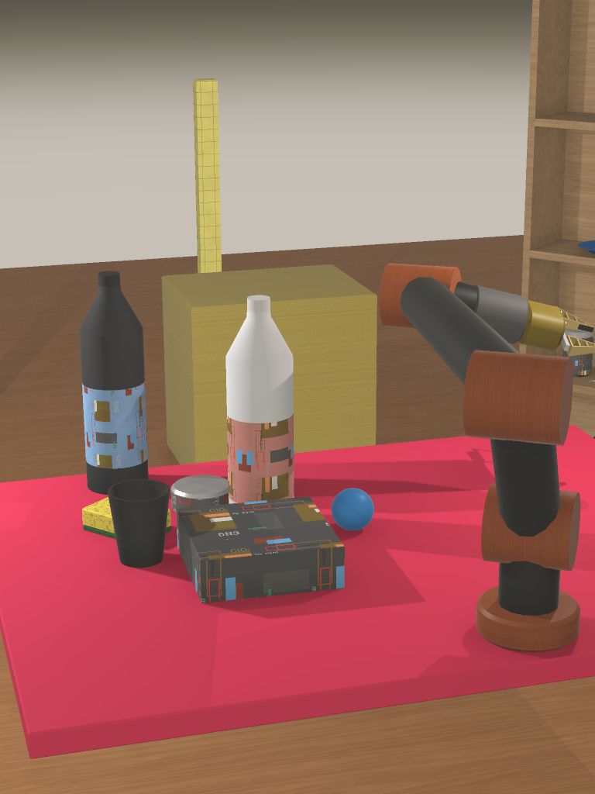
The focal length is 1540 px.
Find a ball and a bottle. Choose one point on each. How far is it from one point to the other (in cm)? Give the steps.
Ball: at (352, 509), depth ≈ 202.2 cm
Bottle: at (113, 388), depth ≈ 214.0 cm
Offset across the image ≈ 36.4 cm
Depth offset = 214.0 - 202.2 = 11.8 cm
Straight-line distance = √(offset across the image² + depth offset²) = √(36.4² + 11.8²) = 38.3 cm
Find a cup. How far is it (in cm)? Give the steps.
Location: (139, 520)
Opposite edges: (139, 479), (139, 567)
Size in pixels = 567 - 479 = 88 px
Physical size ≈ 11.4 cm
Distance = focal length · physical size / size in pixels = 1540 · 11.4 / 88 = 199.5 cm
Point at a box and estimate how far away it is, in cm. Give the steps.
Location: (259, 549)
Opposite edges: (181, 556), (340, 541)
Size in pixels = √((340 - 181)² + (556 - 541)²) = 160 px
Physical size ≈ 20.9 cm
Distance = focal length · physical size / size in pixels = 1540 · 20.9 / 160 = 201.2 cm
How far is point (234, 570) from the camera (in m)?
1.836
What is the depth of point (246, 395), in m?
1.989
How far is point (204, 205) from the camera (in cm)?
456.1
